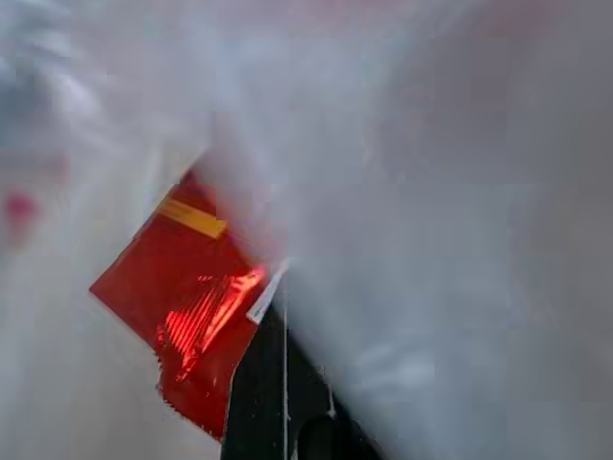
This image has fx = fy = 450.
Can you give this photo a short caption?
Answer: Shiny red wrapper amid cloudy plastic
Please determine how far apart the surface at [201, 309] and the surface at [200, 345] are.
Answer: 0.8 centimetres
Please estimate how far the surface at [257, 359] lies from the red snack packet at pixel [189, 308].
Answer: 3.4 centimetres
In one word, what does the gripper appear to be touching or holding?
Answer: Wrapper
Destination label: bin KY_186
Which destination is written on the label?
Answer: Bin KY_186
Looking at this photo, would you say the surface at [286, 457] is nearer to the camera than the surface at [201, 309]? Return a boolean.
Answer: true
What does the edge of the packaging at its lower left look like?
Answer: It has a jagged, zigzag edge.
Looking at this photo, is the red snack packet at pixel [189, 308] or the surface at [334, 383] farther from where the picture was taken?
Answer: the red snack packet at pixel [189, 308]
